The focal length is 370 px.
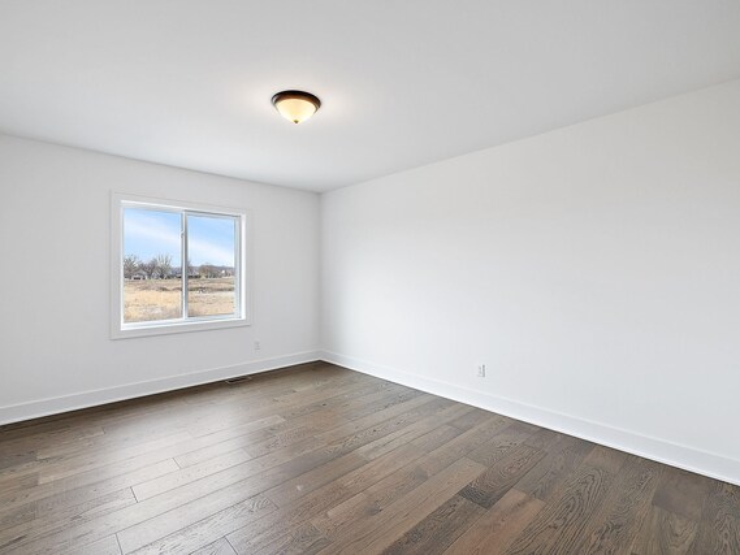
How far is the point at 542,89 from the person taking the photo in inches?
96.1

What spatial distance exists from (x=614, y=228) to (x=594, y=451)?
65.3 inches

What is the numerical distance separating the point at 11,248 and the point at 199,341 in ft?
6.16

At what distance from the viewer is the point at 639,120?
2727mm

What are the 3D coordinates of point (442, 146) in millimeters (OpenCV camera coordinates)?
(675, -1234, 3487)

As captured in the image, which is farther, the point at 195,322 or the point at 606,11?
the point at 195,322

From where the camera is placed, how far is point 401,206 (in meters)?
4.35

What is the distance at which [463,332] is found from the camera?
12.4ft

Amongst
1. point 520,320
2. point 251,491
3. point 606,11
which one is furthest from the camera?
point 520,320

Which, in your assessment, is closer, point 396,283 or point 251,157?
point 251,157

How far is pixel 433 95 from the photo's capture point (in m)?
2.50

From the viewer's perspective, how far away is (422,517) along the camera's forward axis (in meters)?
1.98

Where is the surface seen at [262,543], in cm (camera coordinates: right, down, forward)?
(-52, 129, 175)

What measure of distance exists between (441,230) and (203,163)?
2639mm

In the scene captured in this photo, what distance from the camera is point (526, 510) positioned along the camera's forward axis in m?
2.07

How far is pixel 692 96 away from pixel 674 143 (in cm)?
30

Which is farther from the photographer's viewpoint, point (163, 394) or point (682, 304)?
point (163, 394)

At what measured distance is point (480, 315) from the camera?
3.64 m

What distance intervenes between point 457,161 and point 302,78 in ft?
6.70

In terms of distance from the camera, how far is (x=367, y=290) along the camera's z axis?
477 centimetres

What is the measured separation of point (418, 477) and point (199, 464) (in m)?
1.46

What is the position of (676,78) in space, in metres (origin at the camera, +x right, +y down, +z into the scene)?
(1.88, -1.22, 2.35)

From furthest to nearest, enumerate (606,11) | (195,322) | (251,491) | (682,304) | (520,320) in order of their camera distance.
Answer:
(195,322) > (520,320) > (682,304) > (251,491) > (606,11)
